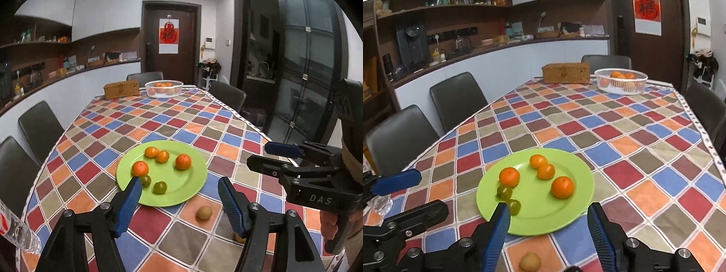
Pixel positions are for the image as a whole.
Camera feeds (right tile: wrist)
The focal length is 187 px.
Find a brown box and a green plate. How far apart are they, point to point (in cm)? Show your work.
Brown box: pixel (566, 72), depth ~ 90.2 cm
Green plate: pixel (576, 208), depth ~ 28.3 cm
Offset across the image ~ 52.0 cm
Depth offset = 90.2 - 28.3 = 61.9 cm
Distance = sqrt(offset across the image**2 + depth offset**2) = sqrt(52.0**2 + 61.9**2) = 80.8 cm
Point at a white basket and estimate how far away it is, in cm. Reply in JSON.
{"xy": [621, 80], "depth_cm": 67.6}
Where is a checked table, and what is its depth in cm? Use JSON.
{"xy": [651, 159], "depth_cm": 38.2}
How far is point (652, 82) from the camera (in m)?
0.911
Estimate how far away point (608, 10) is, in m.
1.508
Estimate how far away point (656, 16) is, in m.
1.443
